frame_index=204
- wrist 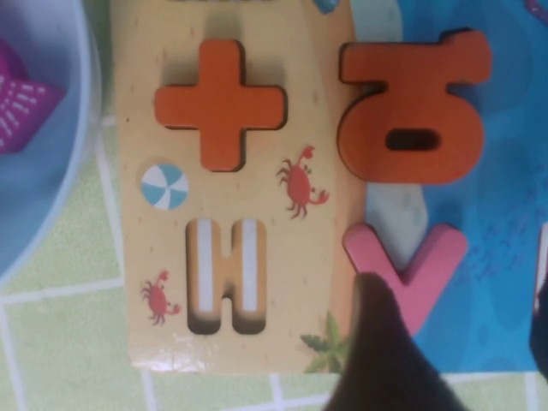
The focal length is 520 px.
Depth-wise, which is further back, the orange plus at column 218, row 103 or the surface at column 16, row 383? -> The surface at column 16, row 383
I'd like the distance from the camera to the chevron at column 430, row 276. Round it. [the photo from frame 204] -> 0.15 m
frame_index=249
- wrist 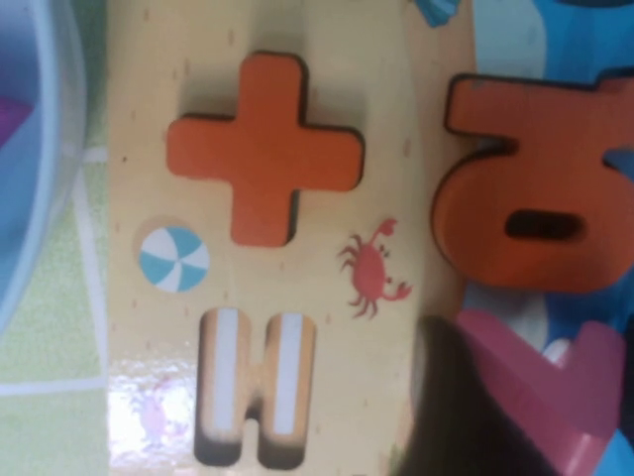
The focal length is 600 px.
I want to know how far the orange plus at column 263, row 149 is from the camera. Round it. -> 0.11 m
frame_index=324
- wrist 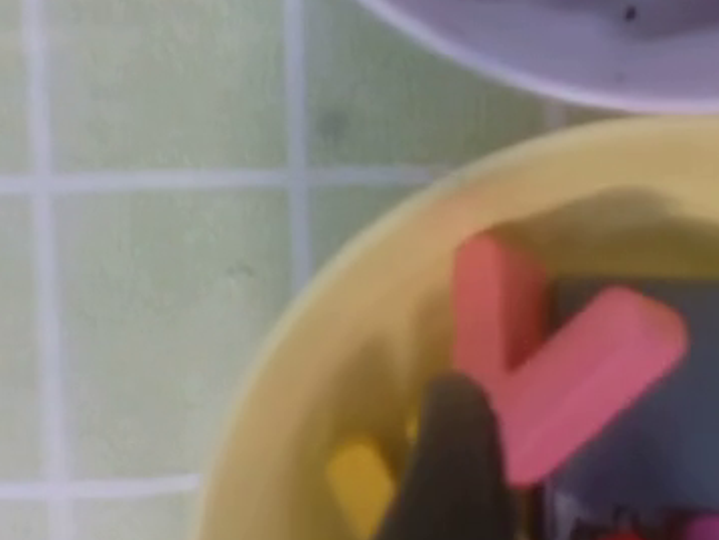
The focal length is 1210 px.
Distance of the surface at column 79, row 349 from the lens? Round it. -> 0.20 m
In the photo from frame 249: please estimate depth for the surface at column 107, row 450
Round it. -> 0.13 m
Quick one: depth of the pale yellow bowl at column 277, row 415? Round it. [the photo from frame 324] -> 0.17 m
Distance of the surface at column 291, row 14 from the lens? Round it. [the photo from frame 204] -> 0.14 m
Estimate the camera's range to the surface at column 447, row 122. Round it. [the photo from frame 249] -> 0.11 m
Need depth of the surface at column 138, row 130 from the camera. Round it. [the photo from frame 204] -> 0.15 m
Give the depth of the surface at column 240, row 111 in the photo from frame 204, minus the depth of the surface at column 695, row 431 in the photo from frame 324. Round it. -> -0.03 m
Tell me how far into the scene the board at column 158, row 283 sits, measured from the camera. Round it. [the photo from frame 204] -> 0.16 m
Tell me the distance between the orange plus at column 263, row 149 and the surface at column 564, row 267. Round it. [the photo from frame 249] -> 0.06 m
